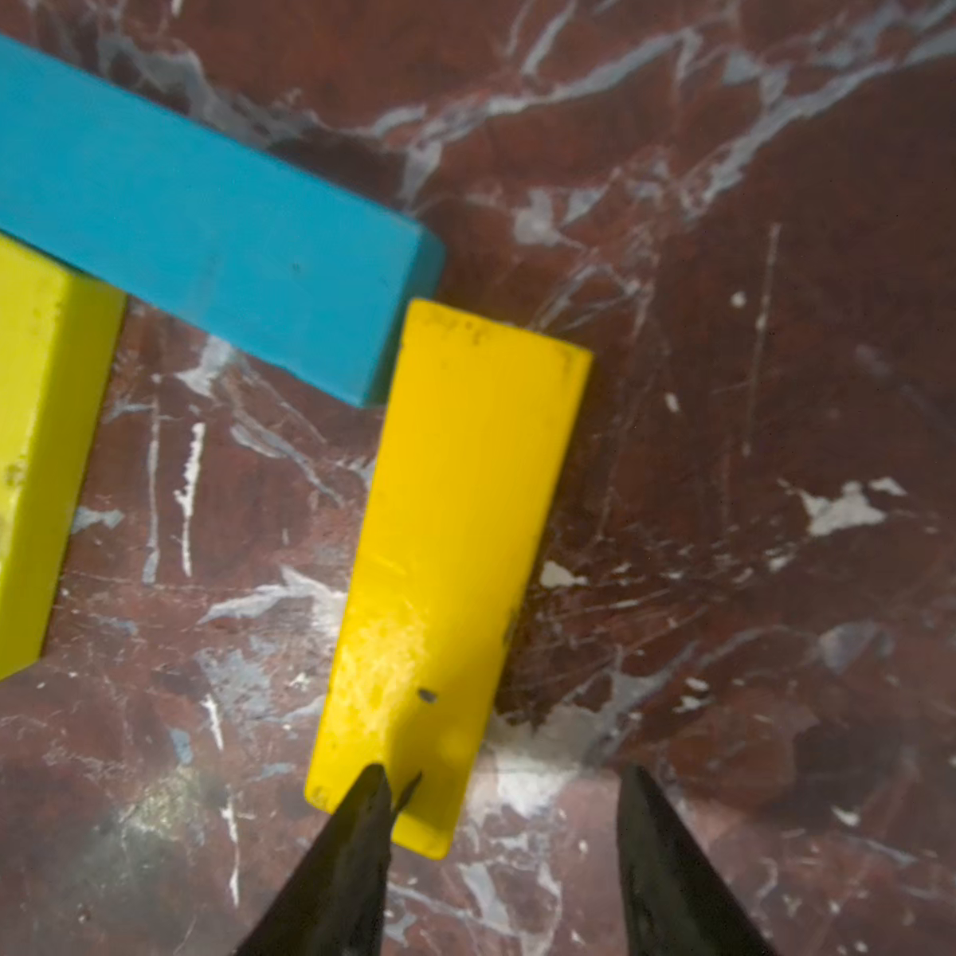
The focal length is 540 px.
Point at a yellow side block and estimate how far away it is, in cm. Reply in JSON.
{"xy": [455, 562], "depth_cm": 9.1}
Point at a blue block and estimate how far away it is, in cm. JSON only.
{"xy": [183, 215], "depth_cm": 9.0}
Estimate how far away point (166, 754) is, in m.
0.128
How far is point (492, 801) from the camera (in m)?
0.114
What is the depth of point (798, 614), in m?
0.096
